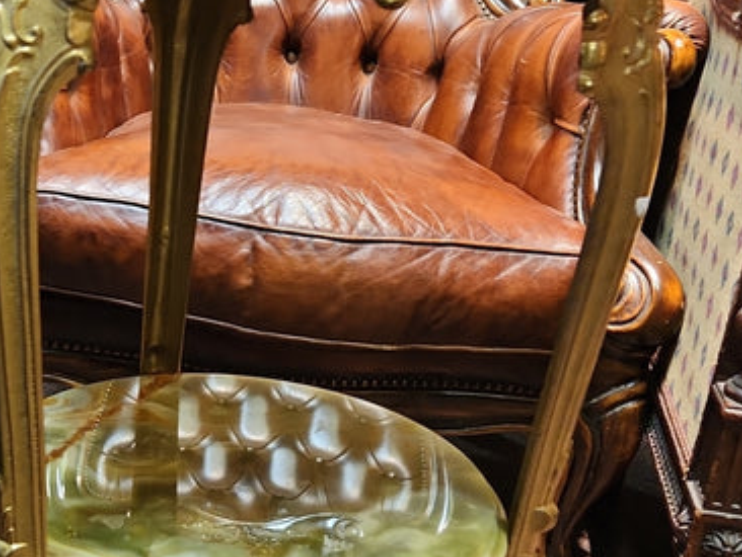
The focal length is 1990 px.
Distance between the brass cabriole leg near (7, 292) and the leather seat cushion near (325, 237) please
A: 2.2 feet
B: 4.3 feet
=> A
Distance between the surface at (240, 501) and the surface at (605, 21) please
A: 2.3 feet
B: 1.4 feet
=> B
Distance between the surface at (641, 551) and the surface at (73, 7) please
A: 6.6 feet
B: 3.9 feet
=> B
Of the brass cabriole leg near (7, 292) and the leather seat cushion, which is a longer way from the camera?
A: the brass cabriole leg
B: the leather seat cushion
=> B
Please report the distance between the lens and the surface at (605, 21).
A: 10.9 feet
B: 6.2 feet
C: 19.0 feet
D: 3.6 feet
=> D
Answer this for the image: the surface at (73, 7) closer to the camera than the surface at (641, 551)?
A: No
B: Yes
=> B
Please report the distance between the lens and the surface at (240, 501).
A: 8.8 feet
B: 4.4 feet
=> B
